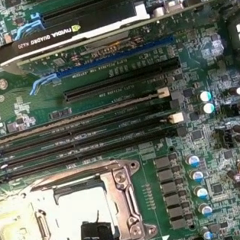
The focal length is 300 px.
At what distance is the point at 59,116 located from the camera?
23.8 cm

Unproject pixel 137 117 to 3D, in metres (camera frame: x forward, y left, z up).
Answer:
(0.240, -0.013, 0.002)

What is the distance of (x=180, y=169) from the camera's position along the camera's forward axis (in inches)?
9.68

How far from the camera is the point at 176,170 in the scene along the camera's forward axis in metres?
0.244

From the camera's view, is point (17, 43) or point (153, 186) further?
point (153, 186)

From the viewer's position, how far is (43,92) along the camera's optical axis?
23.7 centimetres

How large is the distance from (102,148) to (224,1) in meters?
0.126

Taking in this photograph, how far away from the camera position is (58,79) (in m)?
0.233

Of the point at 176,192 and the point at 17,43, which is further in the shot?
the point at 176,192

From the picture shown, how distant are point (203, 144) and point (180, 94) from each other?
4.4 cm

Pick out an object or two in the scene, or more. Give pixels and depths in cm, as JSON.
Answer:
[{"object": "cpu", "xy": [69, 220], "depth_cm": 23.5}]

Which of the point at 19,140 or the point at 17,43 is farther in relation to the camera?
the point at 19,140

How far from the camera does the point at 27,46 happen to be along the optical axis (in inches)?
6.52

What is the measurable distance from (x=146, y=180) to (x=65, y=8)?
14.5cm

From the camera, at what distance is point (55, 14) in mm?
225

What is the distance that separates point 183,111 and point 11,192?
5.96 inches

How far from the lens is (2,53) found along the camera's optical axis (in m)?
0.169

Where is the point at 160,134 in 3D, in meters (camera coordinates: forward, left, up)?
(0.240, -0.031, -0.011)
